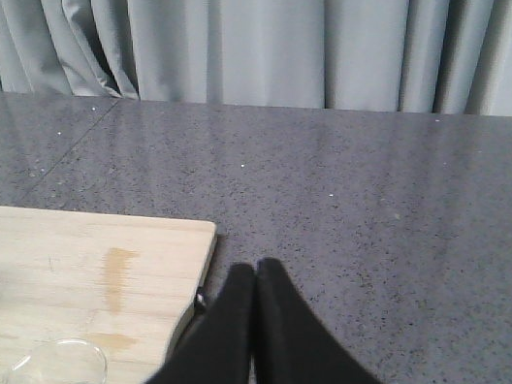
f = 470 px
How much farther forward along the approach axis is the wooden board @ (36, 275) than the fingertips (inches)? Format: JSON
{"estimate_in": 8.9}

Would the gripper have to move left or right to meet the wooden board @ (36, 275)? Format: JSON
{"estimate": "left"}

